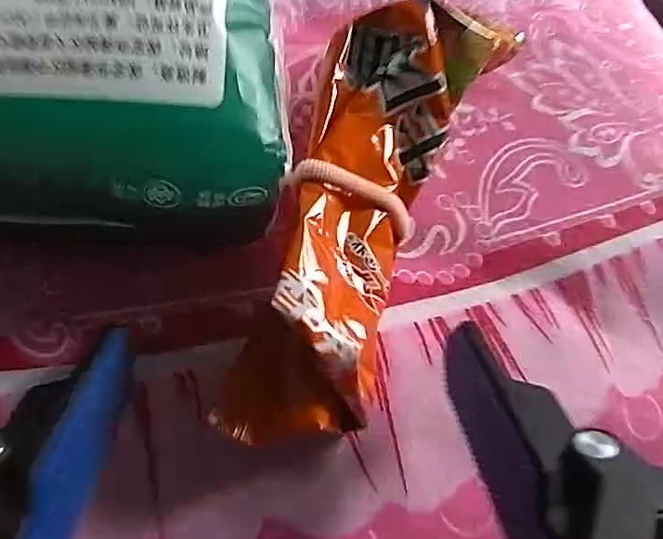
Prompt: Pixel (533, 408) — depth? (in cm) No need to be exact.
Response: Estimated at 9 centimetres.

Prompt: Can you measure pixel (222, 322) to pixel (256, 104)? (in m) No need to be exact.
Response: They're about 0.05 metres apart.

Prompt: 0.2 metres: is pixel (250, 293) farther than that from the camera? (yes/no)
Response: No.

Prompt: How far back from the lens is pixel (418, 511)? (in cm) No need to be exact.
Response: I'd estimate 12 centimetres.

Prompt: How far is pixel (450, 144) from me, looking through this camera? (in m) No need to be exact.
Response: It's about 0.18 metres away.

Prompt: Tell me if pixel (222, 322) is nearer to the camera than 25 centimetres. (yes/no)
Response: Yes.

